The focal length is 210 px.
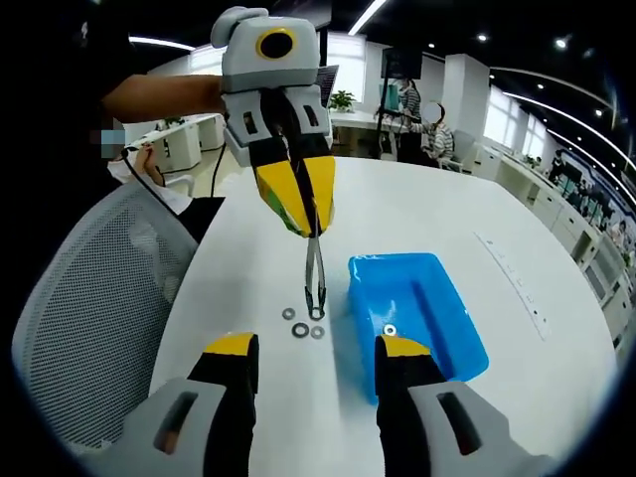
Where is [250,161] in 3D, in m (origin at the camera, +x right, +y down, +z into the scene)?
(-0.044, -0.052, 0.122)

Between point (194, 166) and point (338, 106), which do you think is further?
point (194, 166)

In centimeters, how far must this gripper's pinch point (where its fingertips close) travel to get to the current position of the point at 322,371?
9.0

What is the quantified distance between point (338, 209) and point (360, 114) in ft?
8.870

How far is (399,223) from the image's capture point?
0.399 meters

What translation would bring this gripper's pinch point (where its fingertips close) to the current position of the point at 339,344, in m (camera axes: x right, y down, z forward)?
(0.017, 0.048, 0.084)

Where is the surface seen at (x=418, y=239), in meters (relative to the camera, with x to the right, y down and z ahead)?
(0.184, -0.006, 0.359)

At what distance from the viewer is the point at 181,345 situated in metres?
0.185

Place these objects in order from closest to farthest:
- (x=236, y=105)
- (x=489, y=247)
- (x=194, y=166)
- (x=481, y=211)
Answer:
(x=236, y=105) → (x=489, y=247) → (x=481, y=211) → (x=194, y=166)

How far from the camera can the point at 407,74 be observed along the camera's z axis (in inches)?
47.18

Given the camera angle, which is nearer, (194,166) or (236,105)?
(236,105)

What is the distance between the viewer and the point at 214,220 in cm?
37.9

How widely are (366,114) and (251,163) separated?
3106mm

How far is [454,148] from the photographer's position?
1672 mm

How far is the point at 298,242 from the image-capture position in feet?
1.109

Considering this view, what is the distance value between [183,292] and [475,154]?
13.839 ft

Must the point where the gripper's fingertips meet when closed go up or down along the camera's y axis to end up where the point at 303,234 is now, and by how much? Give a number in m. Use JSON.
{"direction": "up", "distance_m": 0.067}

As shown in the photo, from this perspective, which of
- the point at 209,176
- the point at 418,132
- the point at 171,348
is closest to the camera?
the point at 171,348

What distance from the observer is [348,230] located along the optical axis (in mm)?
371

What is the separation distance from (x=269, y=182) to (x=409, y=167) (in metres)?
0.732

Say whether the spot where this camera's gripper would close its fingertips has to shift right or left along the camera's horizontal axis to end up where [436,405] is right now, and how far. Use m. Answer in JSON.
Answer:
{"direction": "right", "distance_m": 0.034}

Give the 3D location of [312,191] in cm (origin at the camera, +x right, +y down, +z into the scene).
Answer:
(-0.4, -3.0, 12.1)

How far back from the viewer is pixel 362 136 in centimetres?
254.2

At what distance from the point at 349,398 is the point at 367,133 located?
2828 mm

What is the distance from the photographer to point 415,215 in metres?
0.427

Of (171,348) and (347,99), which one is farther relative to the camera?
(347,99)

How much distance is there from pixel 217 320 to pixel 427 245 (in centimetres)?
35.6
